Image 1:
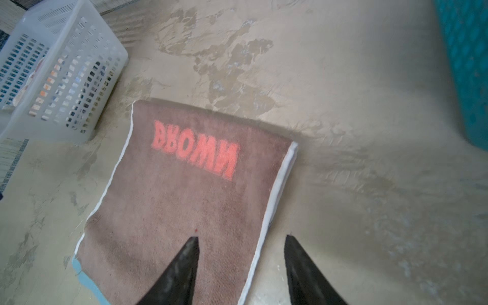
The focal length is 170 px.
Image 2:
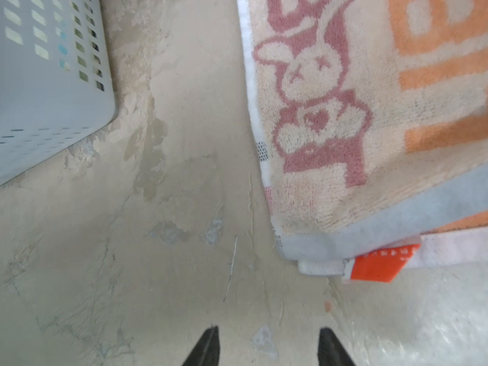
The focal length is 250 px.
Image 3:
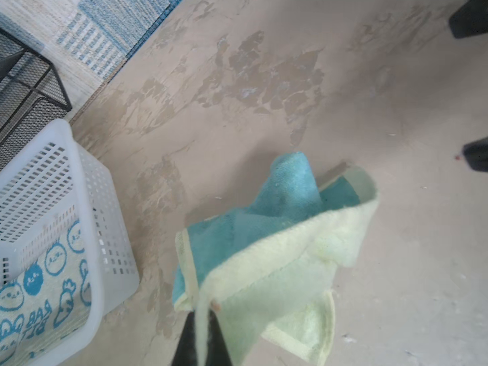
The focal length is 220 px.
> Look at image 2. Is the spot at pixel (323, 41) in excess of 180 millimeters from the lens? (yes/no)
no
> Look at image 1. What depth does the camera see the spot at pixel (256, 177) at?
around 181 millimeters
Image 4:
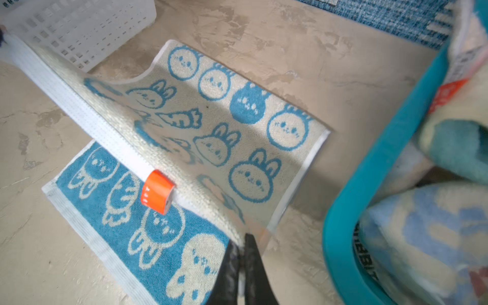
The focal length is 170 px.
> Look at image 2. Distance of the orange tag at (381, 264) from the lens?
around 103 millimeters
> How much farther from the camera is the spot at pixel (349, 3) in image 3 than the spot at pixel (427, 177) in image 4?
174 millimeters
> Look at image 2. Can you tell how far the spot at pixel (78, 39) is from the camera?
around 184 millimeters
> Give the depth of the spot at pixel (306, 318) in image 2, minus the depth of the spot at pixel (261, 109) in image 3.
-156 millimeters
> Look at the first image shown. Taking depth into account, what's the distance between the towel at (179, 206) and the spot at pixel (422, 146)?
around 242 millimeters
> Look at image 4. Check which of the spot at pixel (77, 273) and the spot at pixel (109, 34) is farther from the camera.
the spot at pixel (109, 34)
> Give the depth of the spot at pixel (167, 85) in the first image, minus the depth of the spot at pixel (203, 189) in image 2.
112 millimeters
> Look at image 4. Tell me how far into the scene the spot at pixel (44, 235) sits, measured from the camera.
around 201 millimeters
